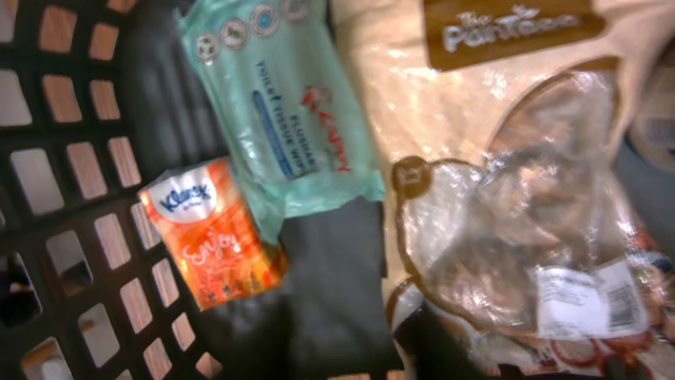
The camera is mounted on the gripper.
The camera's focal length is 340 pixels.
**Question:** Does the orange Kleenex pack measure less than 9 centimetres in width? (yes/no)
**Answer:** Yes

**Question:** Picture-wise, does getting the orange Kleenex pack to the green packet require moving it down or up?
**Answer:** Up

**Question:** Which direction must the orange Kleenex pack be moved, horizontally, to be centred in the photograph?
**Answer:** Right

